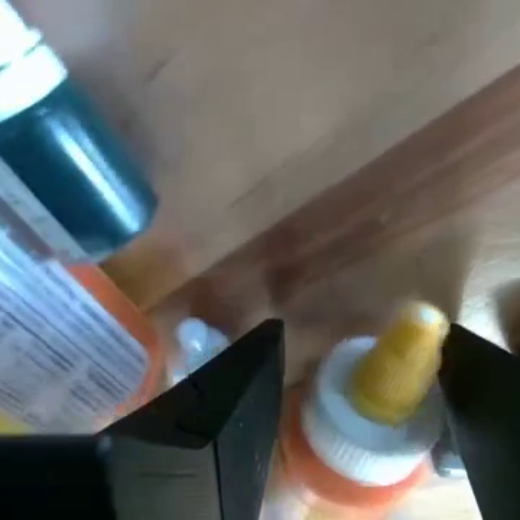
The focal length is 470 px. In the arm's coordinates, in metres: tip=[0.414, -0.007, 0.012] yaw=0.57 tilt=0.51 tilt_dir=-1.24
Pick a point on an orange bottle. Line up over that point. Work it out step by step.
Orange bottle: pixel (360, 412)
Where the gripper would land: (370, 345)
Offset right in the picture ≈ -0.001 m
Offset up in the picture ≈ 0.003 m
Picture right, in the arm's axes = (cos(yaw), sin(yaw)) = (cos(0.57), sin(0.57)) = (0.842, 0.540)
Picture up, in the arm's axes = (-sin(yaw), cos(yaw)) = (-0.540, 0.842)
Move = offset right × picture right + offset up × picture up = -0.001 × (0.842, 0.540) + 0.003 × (-0.540, 0.842) = (-0.002, 0.002) m
Goal = tip + move = (0.414, -0.007) + (-0.002, 0.002) = (0.412, -0.005) m
Length of the move = √((-0.002)² + 0.002²) = 0.003 m
Lined up already (within 0.02 m)? 0.003 < 0.02, so yes
